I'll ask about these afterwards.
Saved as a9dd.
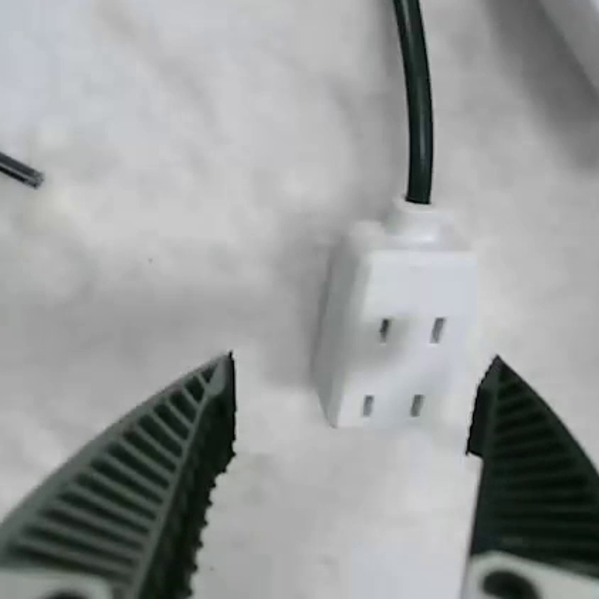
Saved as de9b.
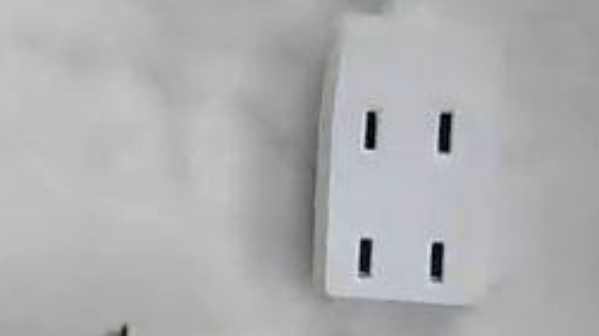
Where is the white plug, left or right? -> Right
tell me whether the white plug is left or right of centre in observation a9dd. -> Right
